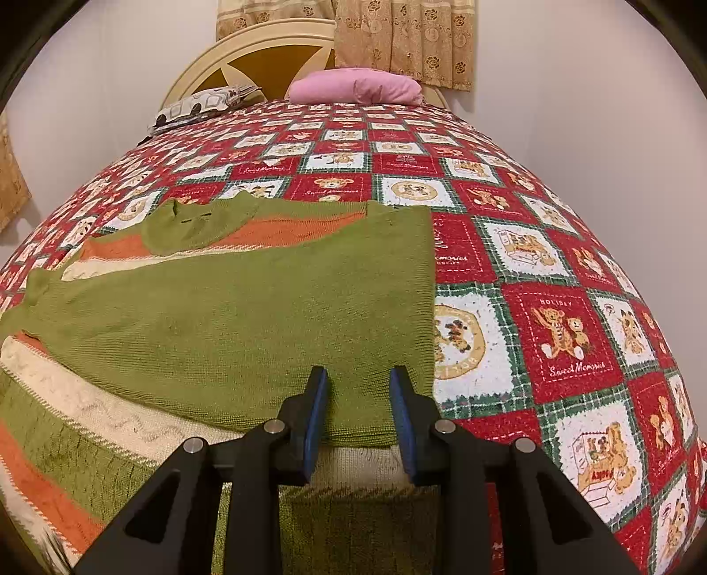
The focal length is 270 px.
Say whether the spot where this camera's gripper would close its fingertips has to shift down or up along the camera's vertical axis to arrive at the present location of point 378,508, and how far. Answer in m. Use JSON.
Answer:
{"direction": "down", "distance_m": 0.042}

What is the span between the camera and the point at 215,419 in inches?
4.10

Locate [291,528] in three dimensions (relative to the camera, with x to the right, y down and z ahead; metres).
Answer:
(-0.025, 0.086, 0.076)

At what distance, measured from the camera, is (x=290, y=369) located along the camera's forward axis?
0.122 m

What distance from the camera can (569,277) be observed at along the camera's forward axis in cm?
18.3

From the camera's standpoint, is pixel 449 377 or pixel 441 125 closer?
pixel 449 377

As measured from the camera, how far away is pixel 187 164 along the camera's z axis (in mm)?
387

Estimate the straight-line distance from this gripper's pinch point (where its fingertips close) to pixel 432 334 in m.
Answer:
0.044

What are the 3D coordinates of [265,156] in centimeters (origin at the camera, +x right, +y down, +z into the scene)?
(-14.3, -23.5, 37.0)

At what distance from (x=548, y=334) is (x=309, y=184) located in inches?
10.73

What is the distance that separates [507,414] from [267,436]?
0.109 meters

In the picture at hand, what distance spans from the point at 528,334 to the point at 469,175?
262mm

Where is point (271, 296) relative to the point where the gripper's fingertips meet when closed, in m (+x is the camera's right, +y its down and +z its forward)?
(-0.049, -0.041, 0.022)

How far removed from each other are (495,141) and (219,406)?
1.909 m

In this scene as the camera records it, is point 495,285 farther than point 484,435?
Yes

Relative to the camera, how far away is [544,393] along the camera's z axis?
4.55 inches

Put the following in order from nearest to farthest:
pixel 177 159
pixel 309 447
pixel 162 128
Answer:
1. pixel 309 447
2. pixel 177 159
3. pixel 162 128

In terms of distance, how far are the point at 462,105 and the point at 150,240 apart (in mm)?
1724

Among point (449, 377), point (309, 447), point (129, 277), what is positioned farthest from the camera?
point (129, 277)

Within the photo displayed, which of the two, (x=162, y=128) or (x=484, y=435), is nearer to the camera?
(x=484, y=435)

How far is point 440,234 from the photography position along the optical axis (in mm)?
213

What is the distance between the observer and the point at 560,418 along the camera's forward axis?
0.104m

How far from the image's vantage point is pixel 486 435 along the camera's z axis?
0.339ft

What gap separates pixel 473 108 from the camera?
121.2 cm

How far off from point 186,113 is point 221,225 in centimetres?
134.1

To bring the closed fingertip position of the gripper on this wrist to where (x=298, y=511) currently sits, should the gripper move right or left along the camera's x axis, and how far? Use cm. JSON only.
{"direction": "left", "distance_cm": 2.3}

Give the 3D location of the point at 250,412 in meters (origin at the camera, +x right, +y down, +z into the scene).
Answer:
(-0.046, 0.047, 0.108)
